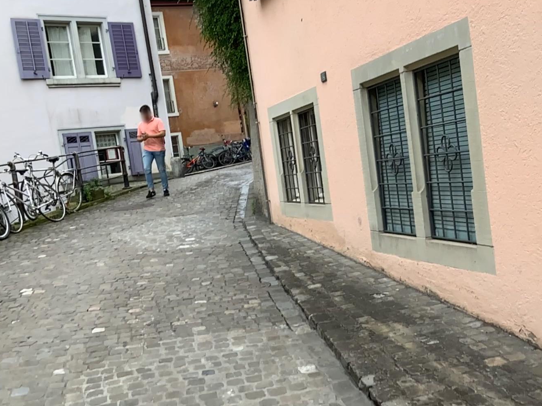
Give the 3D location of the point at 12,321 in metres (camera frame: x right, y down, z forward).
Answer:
(-1.96, 0.90, 5.05)

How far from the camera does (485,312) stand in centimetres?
371

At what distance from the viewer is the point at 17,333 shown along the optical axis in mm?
4729

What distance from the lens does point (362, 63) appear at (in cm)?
476

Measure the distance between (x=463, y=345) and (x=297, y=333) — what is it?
1152mm

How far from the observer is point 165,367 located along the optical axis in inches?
151

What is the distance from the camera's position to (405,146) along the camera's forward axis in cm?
445

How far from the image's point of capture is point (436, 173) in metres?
4.12

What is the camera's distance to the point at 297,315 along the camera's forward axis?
15.0 feet

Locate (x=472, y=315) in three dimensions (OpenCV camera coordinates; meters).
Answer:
(1.21, 0.67, 3.89)

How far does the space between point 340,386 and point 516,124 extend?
1585 mm

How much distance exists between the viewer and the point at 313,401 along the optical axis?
321 cm

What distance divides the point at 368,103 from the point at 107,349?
8.41 ft

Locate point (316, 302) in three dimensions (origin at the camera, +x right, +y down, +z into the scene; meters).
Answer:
(0.32, 0.71, 4.66)

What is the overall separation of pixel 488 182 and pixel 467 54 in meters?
0.71

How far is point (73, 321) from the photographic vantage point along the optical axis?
4.93 metres
